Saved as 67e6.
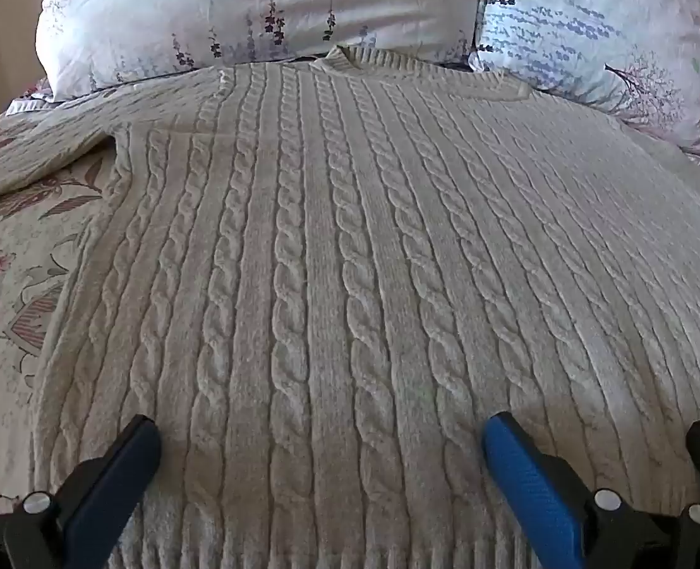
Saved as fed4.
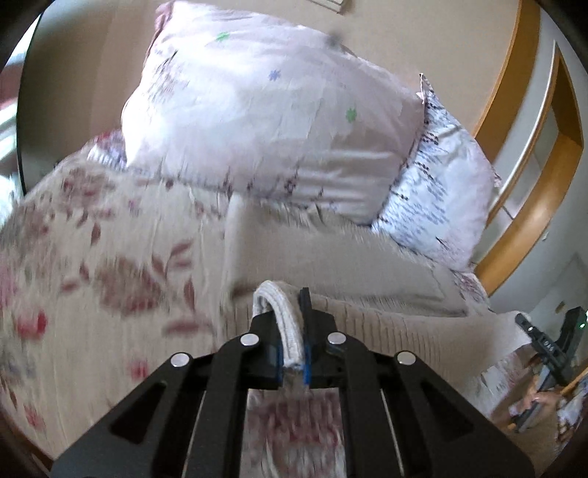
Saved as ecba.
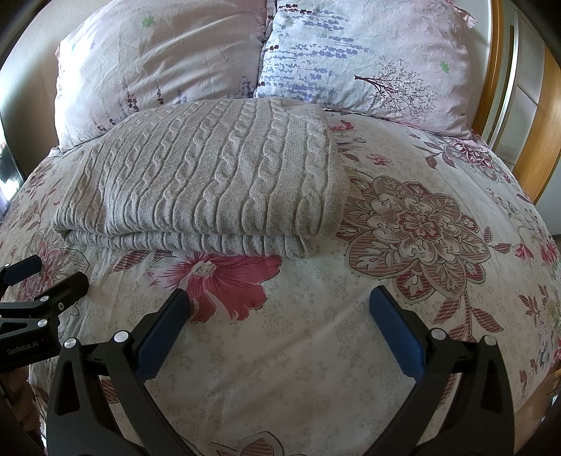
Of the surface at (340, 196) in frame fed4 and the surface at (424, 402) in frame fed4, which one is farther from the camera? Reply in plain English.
That's the surface at (340, 196) in frame fed4.
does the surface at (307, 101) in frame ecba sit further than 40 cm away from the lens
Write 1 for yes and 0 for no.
0
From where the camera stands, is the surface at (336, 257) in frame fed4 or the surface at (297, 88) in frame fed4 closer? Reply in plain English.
Looks like the surface at (297, 88) in frame fed4.
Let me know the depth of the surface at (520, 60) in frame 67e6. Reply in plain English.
Roughly 35.8 cm.
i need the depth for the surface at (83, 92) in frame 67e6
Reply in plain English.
Close to 34.9 cm.
